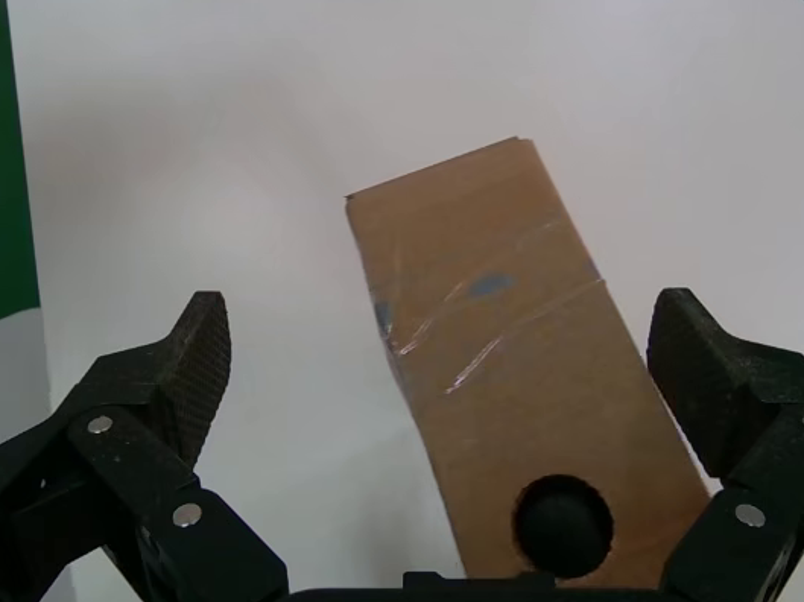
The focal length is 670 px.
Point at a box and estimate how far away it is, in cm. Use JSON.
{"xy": [511, 347], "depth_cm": 15.3}
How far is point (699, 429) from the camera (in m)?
0.13
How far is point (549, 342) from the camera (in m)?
0.15
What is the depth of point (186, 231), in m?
0.46
